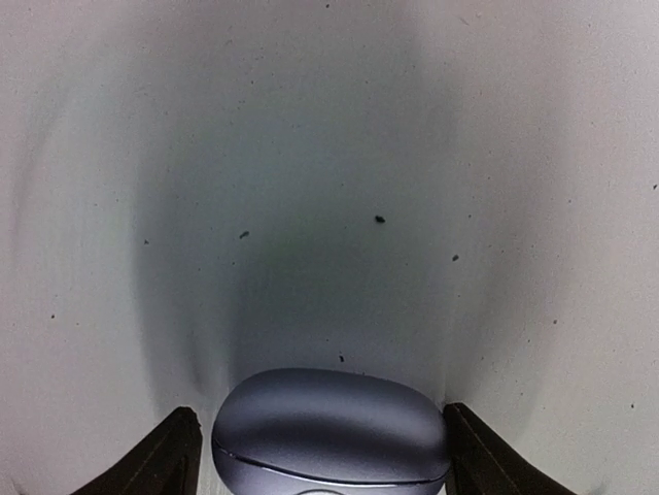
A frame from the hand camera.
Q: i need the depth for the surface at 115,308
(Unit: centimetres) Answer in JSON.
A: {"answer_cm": 9.9}
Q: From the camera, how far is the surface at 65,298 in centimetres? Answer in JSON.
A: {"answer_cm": 10.1}
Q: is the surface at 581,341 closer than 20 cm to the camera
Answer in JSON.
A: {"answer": true}
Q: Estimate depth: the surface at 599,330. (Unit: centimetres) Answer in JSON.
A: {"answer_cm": 8.6}
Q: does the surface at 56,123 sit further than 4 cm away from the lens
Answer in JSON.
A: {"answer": true}
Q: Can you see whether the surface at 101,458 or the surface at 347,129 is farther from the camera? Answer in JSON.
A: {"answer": "surface at 101,458"}
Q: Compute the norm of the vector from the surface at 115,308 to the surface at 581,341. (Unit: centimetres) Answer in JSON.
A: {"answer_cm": 14.7}
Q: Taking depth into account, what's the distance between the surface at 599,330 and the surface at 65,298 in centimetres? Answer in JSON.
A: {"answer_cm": 17.8}
